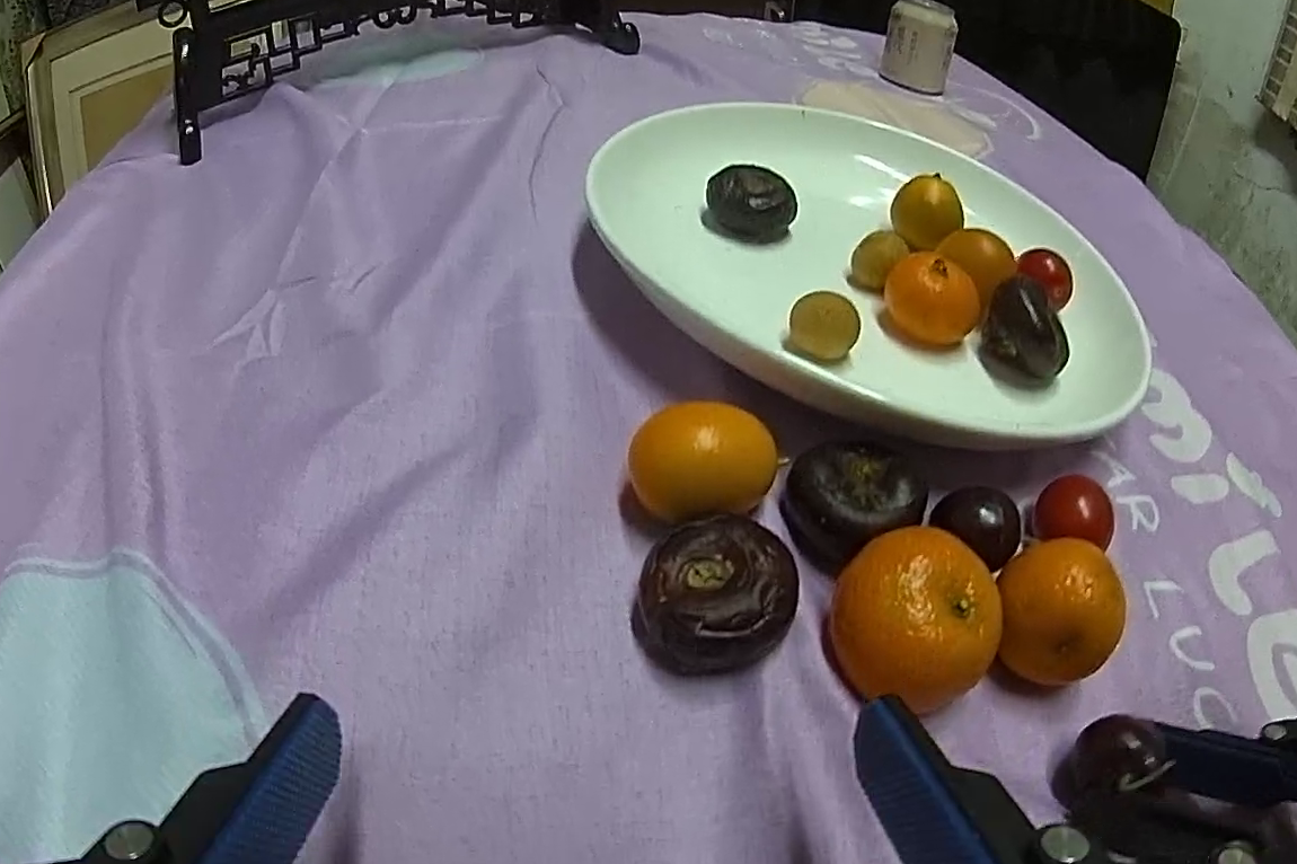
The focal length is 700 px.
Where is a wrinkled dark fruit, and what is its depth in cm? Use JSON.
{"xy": [716, 588], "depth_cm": 16.3}
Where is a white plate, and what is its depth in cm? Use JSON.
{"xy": [729, 292], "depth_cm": 25.6}
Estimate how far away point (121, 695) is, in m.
0.147
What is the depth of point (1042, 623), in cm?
14.7
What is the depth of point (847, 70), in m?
0.526
